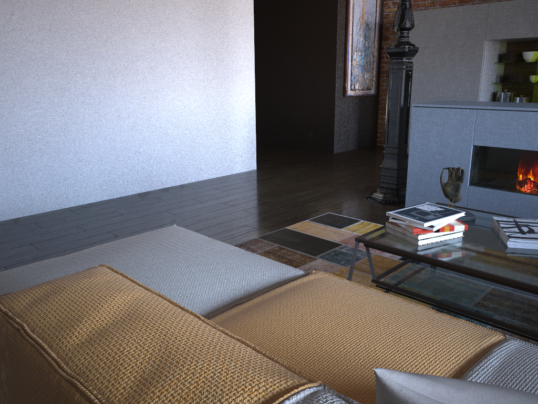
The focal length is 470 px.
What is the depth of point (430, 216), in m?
1.944
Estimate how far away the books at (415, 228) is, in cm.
195.5
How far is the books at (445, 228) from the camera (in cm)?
194.1
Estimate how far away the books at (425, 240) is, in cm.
197.4
